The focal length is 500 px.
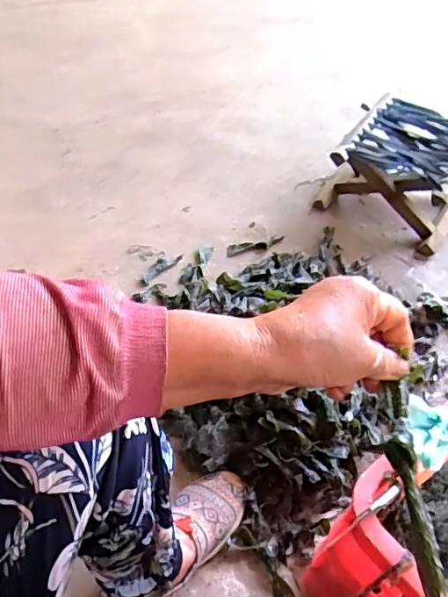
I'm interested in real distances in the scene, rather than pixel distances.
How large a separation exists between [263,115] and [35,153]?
1.801 ft

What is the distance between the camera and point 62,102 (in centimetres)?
128.3

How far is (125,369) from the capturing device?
244 mm

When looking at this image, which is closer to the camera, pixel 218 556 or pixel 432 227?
pixel 218 556

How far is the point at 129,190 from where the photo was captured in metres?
1.06

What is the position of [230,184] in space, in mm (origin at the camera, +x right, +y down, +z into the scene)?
(13, -238, 1133)

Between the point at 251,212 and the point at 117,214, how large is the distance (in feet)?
0.88

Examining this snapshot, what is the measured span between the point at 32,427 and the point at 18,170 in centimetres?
104.9

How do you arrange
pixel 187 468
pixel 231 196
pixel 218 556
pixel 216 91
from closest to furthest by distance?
pixel 218 556, pixel 187 468, pixel 231 196, pixel 216 91

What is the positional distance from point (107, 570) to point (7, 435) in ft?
0.95

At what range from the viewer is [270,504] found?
627 mm

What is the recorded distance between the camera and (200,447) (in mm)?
653

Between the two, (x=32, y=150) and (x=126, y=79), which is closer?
(x=32, y=150)

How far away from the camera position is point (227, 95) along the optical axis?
133.8cm

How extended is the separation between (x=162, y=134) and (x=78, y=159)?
0.21 metres

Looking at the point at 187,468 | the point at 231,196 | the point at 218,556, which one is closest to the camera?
the point at 218,556

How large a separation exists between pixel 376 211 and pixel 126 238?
0.51 meters

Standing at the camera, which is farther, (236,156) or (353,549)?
(236,156)

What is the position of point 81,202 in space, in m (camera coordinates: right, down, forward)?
(-0.288, -0.186, 1.043)

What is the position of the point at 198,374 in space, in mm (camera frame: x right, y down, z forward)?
(-14, 40, 258)

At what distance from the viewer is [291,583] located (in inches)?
22.78

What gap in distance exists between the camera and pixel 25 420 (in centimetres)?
23.1

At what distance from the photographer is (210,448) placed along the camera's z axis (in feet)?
2.14
